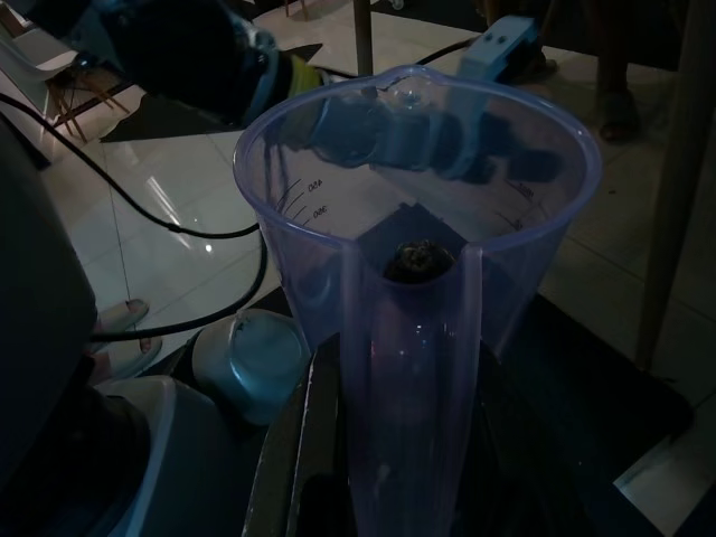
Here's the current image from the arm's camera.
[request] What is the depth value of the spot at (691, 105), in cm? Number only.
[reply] 53.5
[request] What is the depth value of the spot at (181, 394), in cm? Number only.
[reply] 26.7
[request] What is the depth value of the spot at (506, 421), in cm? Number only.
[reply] 6.9
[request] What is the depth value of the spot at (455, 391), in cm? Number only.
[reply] 7.7
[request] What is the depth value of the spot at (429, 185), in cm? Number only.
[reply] 16.4
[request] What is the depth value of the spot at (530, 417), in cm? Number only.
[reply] 7.1
